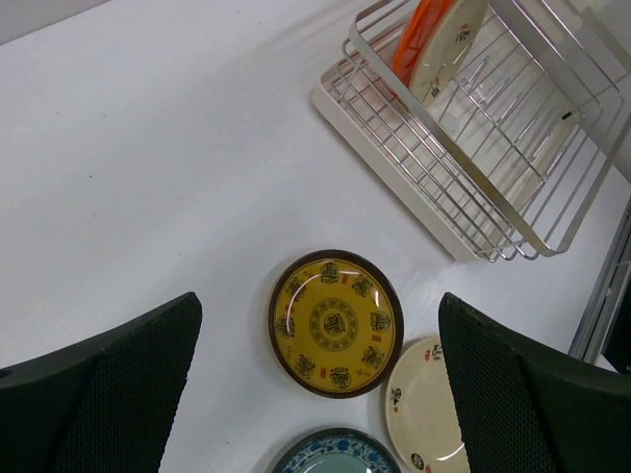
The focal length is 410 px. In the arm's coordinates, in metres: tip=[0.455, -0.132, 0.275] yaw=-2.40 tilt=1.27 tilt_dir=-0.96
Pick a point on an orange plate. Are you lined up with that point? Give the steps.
Orange plate: pixel (412, 31)
Spot straight below the gripper: (218, 363)
Error right in the picture ≈ 0.138 m
Error up in the picture ≈ 0.315 m
Picture right, in the arm's axes = (cos(yaw), sin(yaw)) = (cos(-2.40), sin(-2.40)) = (-0.737, -0.675)
Picture up, in the arm's axes = (-sin(yaw), cos(yaw)) = (0.675, -0.737)
Move = error right × picture right + error up × picture up = 0.138 × (-0.737, -0.675) + 0.315 × (0.675, -0.737) = (0.111, -0.325) m
Target = tip + move = (0.455, -0.132) + (0.111, -0.325) = (0.566, -0.457) m
Length of the move = √(0.111² + (-0.325)²) = 0.343 m
Lined up (within 0.02 m)? 0.343 ≥ 0.02, so no
